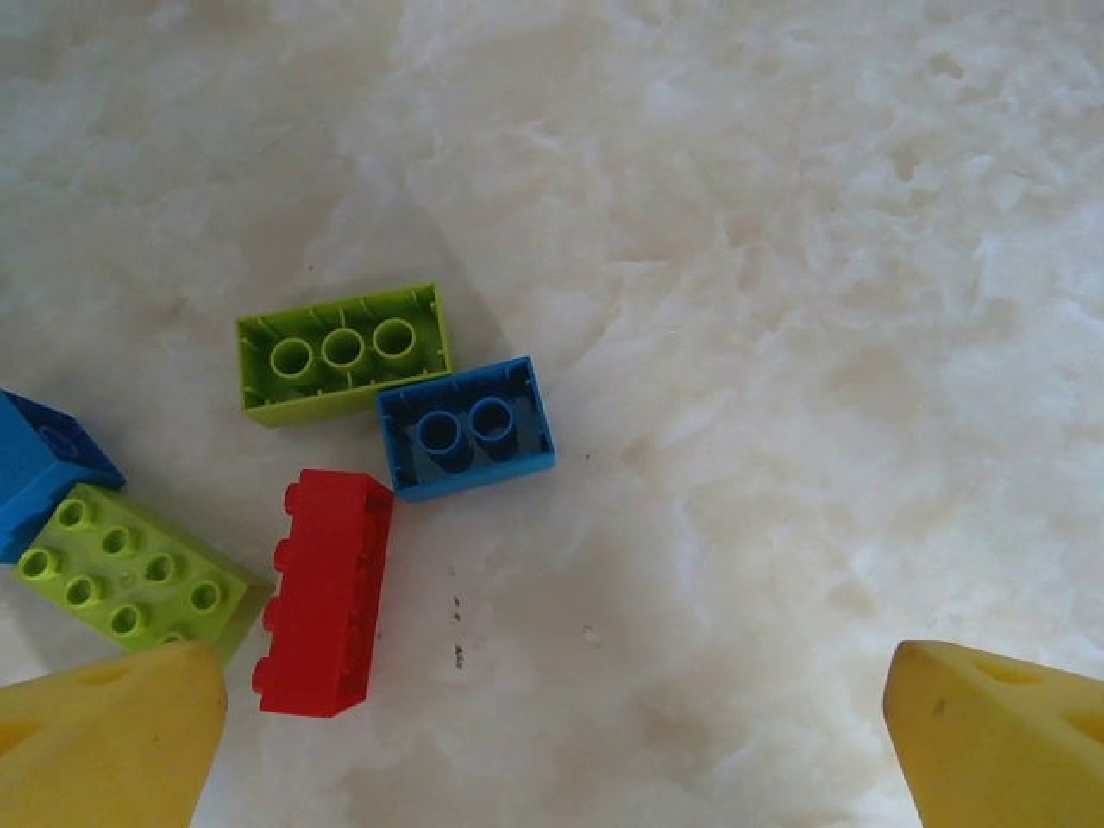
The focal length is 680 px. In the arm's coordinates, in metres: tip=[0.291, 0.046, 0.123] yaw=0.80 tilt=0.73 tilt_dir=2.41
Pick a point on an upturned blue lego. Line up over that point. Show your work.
Upturned blue lego: pixel (466, 426)
Spot straight below the gripper: (568, 645)
Offset right in the image: about -0.031 m
Offset up in the image: about 0.065 m
Image right, in the arm's axes = (cos(yaw), sin(yaw)) = (cos(0.80), sin(0.80)) = (0.697, 0.717)
Image up, in the arm's axes = (-sin(yaw), cos(yaw)) = (-0.717, 0.697)
Move = offset right * image right + offset up * image up = -0.031 * (0.697, 0.717) + 0.065 * (-0.717, 0.697) = (-0.068, 0.023) m
Goal = tip + move = (0.291, 0.046) + (-0.068, 0.023) = (0.223, 0.069) m
Distance to move = sqrt((-0.068)^2 + 0.023^2) = 0.072 m
Lined up to begin with (within 0.02 m)? 0.072 >= 0.02, so no
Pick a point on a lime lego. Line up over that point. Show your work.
Lime lego: pixel (342, 349)
Spot straight below the gripper: (568, 645)
Offset right in the image: about -0.070 m
Offset up in the image: about 0.089 m
Image right, in the arm's axes = (cos(yaw), sin(yaw)) = (cos(0.80), sin(0.80)) = (0.697, 0.717)
Image up, in the arm's axes = (-sin(yaw), cos(yaw)) = (-0.717, 0.697)
Move = offset right * image right + offset up * image up = -0.070 * (0.697, 0.717) + 0.089 * (-0.717, 0.697) = (-0.113, 0.012) m
Goal = tip + move = (0.291, 0.046) + (-0.113, 0.012) = (0.178, 0.058) m
Distance to move = sqrt((-0.113)^2 + 0.012^2) = 0.114 m
Lined up to begin with (within 0.02 m)? 0.114 >= 0.02, so no
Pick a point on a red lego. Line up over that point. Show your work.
Red lego: pixel (326, 590)
Spot straight below the gripper: (568, 645)
Offset right in the image: about -0.063 m
Offset up in the image: about 0.015 m
Image right, in the arm's axes = (cos(yaw), sin(yaw)) = (cos(0.80), sin(0.80)) = (0.697, 0.717)
Image up, in the arm's axes = (-sin(yaw), cos(yaw)) = (-0.717, 0.697)
Move = offset right * image right + offset up * image up = -0.063 * (0.697, 0.717) + 0.015 * (-0.717, 0.697) = (-0.055, -0.035) m
Goal = tip + move = (0.291, 0.046) + (-0.055, -0.035) = (0.236, 0.011) m
Distance to move = sqrt((-0.055)^2 + (-0.035)^2) = 0.065 m
Lined up to begin with (within 0.02 m)? 0.065 >= 0.02, so no
